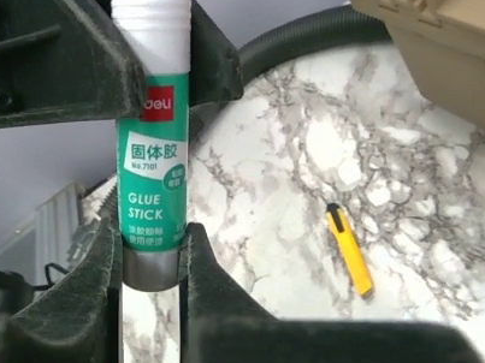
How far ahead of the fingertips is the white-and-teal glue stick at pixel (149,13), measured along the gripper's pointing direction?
The white-and-teal glue stick at pixel (149,13) is 0.7 in ahead.
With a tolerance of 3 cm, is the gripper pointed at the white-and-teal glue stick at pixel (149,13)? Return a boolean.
False
